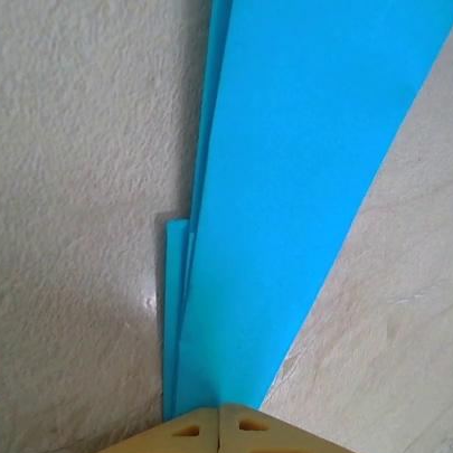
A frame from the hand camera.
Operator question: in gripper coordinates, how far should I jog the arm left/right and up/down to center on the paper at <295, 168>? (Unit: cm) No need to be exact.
2 centimetres right; 5 centimetres up.
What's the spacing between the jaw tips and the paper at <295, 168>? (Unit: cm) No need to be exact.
6 centimetres.
